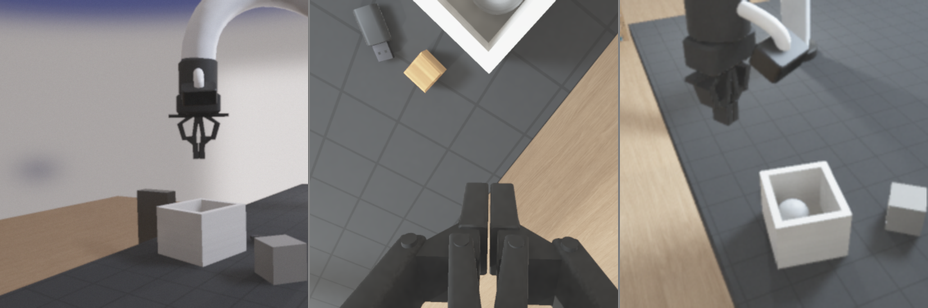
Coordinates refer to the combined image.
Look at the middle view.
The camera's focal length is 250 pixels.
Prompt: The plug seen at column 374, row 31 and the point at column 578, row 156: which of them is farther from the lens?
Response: The farther one is the point at column 578, row 156.

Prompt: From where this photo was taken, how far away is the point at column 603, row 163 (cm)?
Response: I'd estimate 117.1 cm.

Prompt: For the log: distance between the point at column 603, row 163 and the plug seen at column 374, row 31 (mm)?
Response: My estimate is 1242 mm.

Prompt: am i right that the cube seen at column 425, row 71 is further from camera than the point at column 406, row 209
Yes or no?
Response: no

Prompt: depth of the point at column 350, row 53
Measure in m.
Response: Its depth is about 0.203 m.

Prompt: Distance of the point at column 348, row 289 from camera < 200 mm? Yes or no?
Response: no

